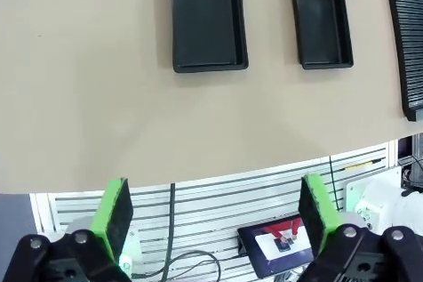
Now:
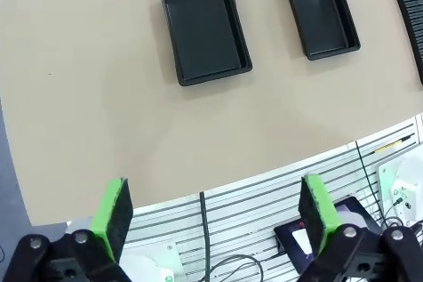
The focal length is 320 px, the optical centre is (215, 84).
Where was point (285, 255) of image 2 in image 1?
[246, 257]
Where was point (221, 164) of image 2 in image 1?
[201, 157]
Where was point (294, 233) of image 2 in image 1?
[257, 237]
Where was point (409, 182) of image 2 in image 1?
[374, 204]
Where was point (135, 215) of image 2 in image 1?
[101, 196]
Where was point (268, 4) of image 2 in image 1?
[273, 6]
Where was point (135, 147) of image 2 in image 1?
[117, 127]
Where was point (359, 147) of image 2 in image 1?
[332, 161]
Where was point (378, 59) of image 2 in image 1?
[366, 79]
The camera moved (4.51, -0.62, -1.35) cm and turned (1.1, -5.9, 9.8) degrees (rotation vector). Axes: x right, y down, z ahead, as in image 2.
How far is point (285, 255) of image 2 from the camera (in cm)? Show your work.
In image 1: (246, 257)
Lens distortion: too large to triangulate
Depth ≈ 73.6 cm
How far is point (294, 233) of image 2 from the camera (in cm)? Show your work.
In image 1: (257, 237)
Lens distortion: too large to triangulate
Depth ≈ 70.6 cm
